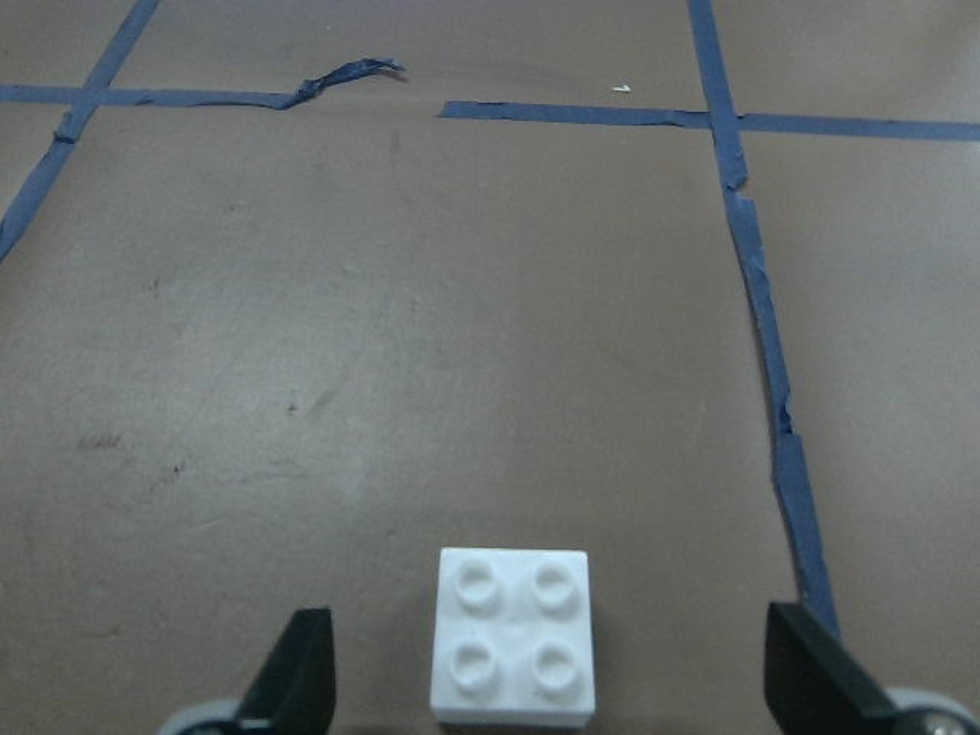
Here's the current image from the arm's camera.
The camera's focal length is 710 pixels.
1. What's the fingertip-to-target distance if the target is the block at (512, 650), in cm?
About 2.1 centimeters.
